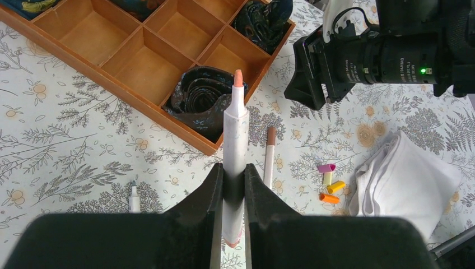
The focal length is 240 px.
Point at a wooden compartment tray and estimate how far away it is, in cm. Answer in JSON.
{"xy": [134, 55], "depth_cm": 34.4}
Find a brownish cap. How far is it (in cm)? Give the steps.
Location: (271, 131)
Edges: (271, 145), (272, 127)
Apparent size = sqrt((272 - 271)^2 + (145 - 127)^2) = 18 px
Real size: about 2.9 cm
Distance from the camera = focal length * real size / apparent size = 240 * 2.9 / 18 = 38.7 cm
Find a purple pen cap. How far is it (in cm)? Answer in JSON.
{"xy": [329, 167], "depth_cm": 38.2}
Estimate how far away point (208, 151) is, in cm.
32.6
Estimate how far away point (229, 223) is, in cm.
14.2
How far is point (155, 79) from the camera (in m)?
0.348
